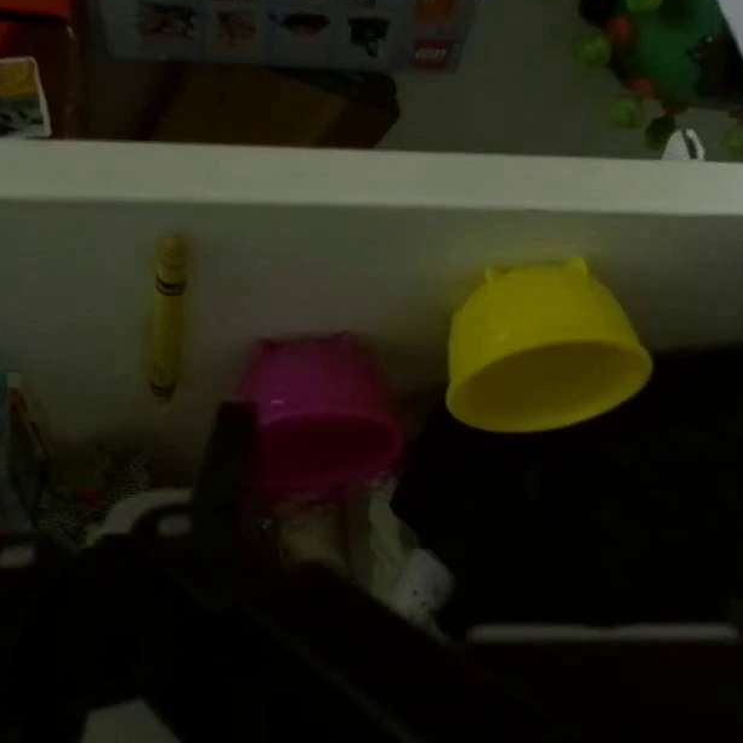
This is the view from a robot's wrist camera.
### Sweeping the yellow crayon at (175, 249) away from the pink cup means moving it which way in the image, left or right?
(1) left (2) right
1

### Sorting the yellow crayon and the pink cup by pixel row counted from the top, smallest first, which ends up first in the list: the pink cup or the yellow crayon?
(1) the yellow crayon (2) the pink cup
1

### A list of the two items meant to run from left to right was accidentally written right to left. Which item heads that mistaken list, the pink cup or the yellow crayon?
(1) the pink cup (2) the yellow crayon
1

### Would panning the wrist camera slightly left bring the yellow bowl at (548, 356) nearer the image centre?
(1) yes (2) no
2

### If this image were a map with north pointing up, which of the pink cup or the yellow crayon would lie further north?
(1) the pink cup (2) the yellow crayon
2

